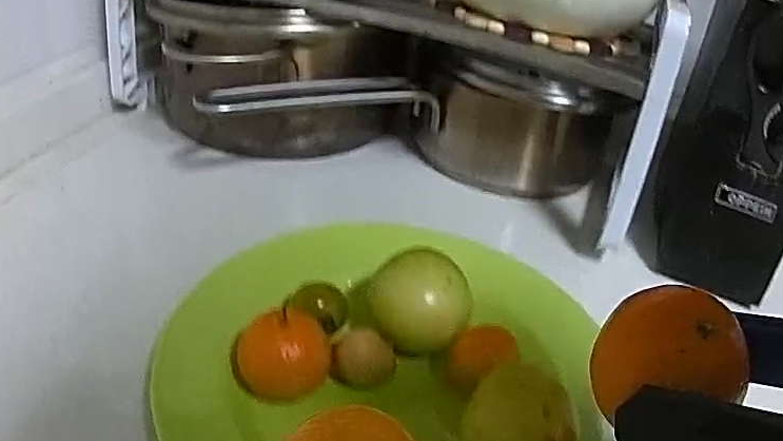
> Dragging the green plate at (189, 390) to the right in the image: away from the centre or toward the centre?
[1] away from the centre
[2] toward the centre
2
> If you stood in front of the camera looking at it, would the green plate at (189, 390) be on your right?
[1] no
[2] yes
2
